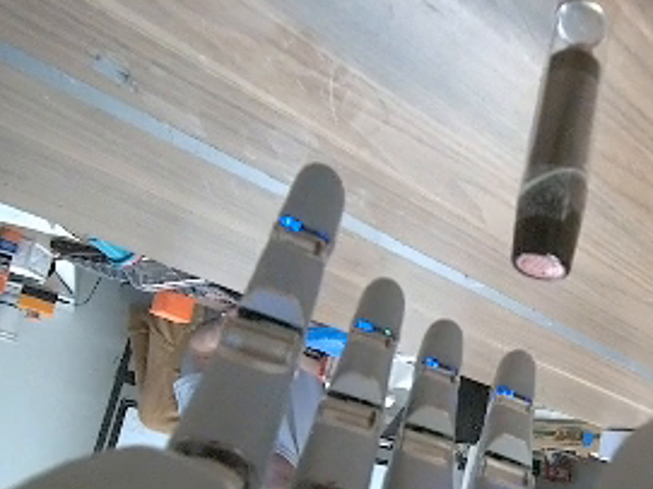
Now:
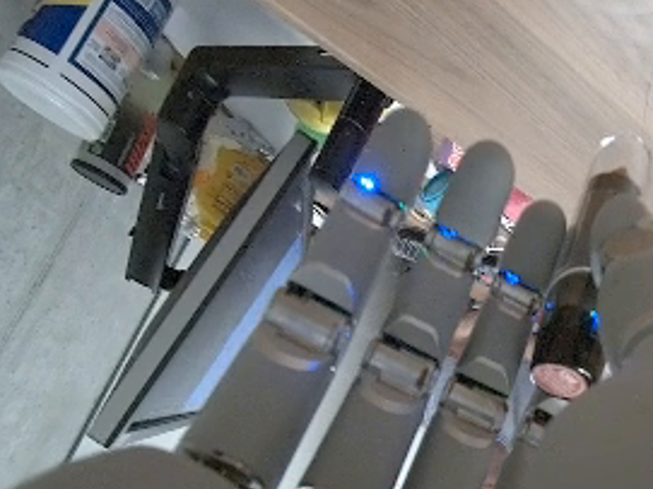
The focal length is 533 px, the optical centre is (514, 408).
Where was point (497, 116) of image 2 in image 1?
[85, 210]
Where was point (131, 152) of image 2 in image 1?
out of view
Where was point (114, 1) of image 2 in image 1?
out of view
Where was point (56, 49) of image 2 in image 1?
out of view
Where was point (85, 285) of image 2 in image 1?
out of view
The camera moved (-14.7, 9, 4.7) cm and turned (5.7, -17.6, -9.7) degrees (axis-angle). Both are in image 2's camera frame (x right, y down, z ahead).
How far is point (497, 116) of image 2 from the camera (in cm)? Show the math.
In image 1: (85, 210)
Lens distortion: small, but non-square pixels can throw off triangulation
Depth by eye ≈ 44.3 cm
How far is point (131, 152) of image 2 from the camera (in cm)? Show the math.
In image 1: out of view, so can't triangulate
Depth by eye ≈ 85.4 cm
